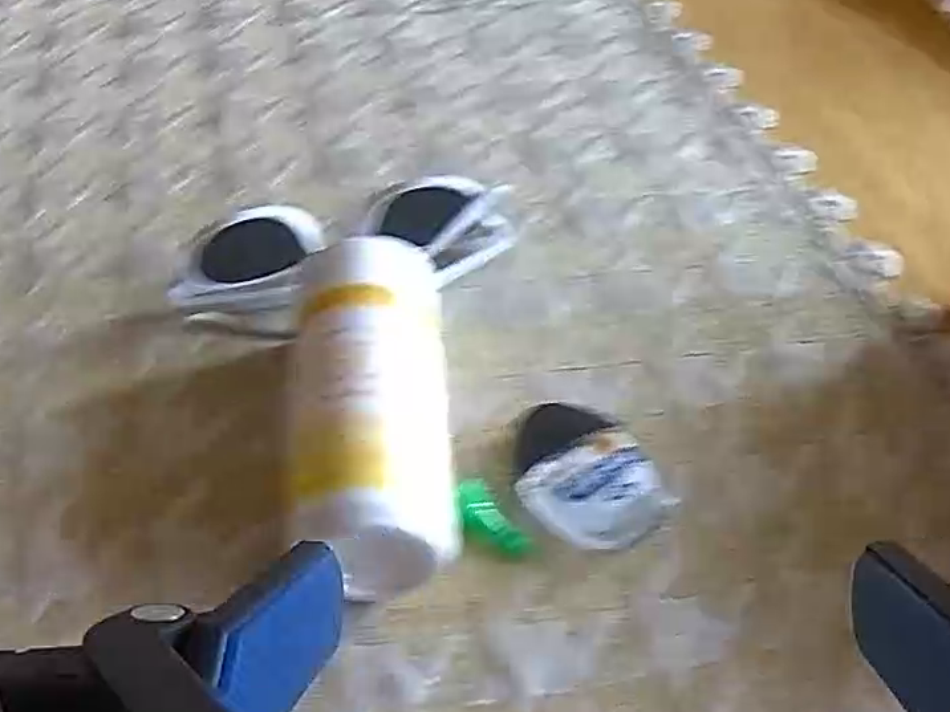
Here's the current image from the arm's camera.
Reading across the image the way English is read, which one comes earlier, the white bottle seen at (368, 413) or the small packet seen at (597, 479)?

the white bottle

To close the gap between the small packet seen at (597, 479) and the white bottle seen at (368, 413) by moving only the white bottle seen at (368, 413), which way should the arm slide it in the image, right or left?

right

